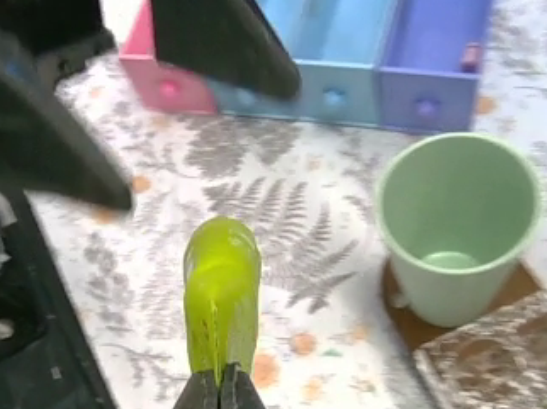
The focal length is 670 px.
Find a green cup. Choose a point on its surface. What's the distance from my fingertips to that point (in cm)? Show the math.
Where the fingertips would meet: pixel (222, 385), depth ≈ 14.9 cm
Green cup: pixel (459, 194), depth ≈ 42.0 cm
Ahead = object depth - fingertip depth = 42.0 - 14.9 = 27.1 cm
Right of the fingertips ≈ 14.7 cm
Down from the fingertips ≈ -8.5 cm
Total distance = √(ahead² + right² + down²) = √(27.1² + 14.7² + (-8.5)²) = 32.0 cm
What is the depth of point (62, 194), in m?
0.210
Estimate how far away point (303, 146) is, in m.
0.584
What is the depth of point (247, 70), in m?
0.261
